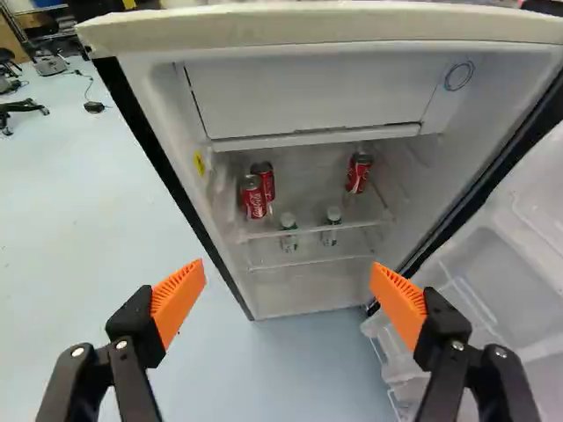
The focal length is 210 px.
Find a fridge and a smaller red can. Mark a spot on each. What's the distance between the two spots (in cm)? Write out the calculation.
Fridge: pixel (446, 91), depth ≈ 30.0 cm
Smaller red can: pixel (262, 169), depth ≈ 51.4 cm
Difference in the image plane ≈ 30.2 cm
Depth difference = 51.4 − 30.0 = 21.4 cm
Total distance = √(difference in the image plane² + depth difference²) = √(30.2² + 21.4²) = 37.0 cm
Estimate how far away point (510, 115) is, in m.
0.251
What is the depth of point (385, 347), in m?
0.589
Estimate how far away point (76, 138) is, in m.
1.559
